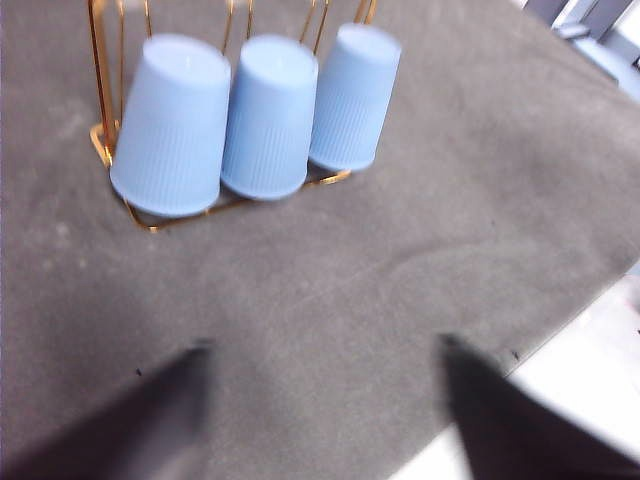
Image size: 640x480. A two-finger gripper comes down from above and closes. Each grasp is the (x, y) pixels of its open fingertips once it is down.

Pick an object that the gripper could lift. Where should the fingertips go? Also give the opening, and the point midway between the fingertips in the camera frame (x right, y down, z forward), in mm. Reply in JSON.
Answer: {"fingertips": [[129, 67], [228, 139]], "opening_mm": 89, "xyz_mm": [-102, -94, 310]}

